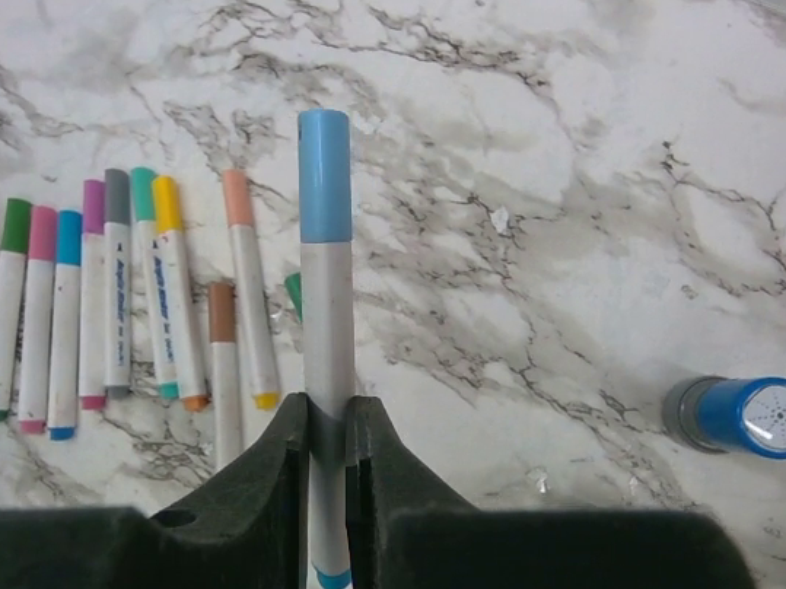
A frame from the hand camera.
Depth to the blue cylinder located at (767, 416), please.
~18.9 centimetres
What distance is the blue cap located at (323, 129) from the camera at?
~12.9 centimetres
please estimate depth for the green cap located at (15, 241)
~31.1 centimetres
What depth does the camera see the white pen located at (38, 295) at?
~30.5 centimetres
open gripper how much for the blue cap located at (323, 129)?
~1.1 centimetres
